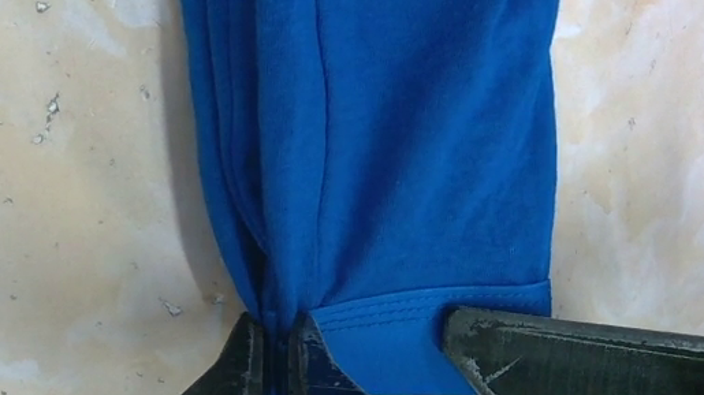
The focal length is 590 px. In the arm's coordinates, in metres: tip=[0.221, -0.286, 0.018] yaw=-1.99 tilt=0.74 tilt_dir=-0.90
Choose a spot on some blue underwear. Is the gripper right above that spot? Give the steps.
Blue underwear: at (399, 104)
Spot straight below the gripper: (266, 321)
Gap right in the picture: about 0.031 m
Gap up in the picture: about 0.055 m
Picture right, in the arm's axes = (cos(yaw), sin(yaw)) = (cos(-1.99), sin(-1.99)) = (-0.407, -0.913)
Picture up, in the arm's axes = (-sin(yaw), cos(yaw)) = (0.913, -0.407)
Move = gap right * picture right + gap up * picture up = 0.031 * (-0.407, -0.913) + 0.055 * (0.913, -0.407) = (0.038, -0.051) m
Goal = tip + move = (0.221, -0.286) + (0.038, -0.051) = (0.259, -0.337) m
Distance to move = sqrt(0.038^2 + (-0.051)^2) = 0.064 m
Lined up (within 0.02 m)? 0.064 >= 0.02, so no
